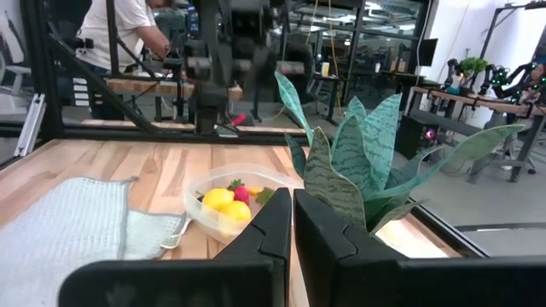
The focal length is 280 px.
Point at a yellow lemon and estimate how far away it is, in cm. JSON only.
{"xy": [218, 196], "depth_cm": 40.2}
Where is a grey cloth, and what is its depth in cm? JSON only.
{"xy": [78, 229], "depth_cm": 36.1}
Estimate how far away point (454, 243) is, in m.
0.420
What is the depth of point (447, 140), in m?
3.446
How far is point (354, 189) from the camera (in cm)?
20.8
